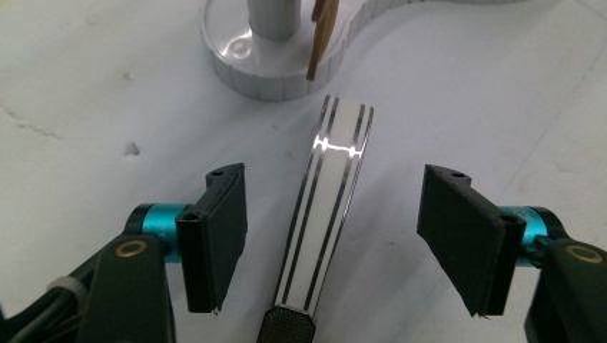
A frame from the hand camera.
Tell me the distance from the viewpoint to the round white stand at (x=277, y=67). (Unit: inches)
Answer:
4.5 inches
Of pixel (x=382, y=272) and pixel (x=443, y=197), which sits deeper in the scene?
Answer:
pixel (x=382, y=272)
How much is the distance from the round white stand at (x=277, y=67) to pixel (x=443, y=197) in inches?
Answer:
2.9 inches
What's the z-distance of pixel (x=392, y=185) from the camera in inches?
Answer:
4.6 inches
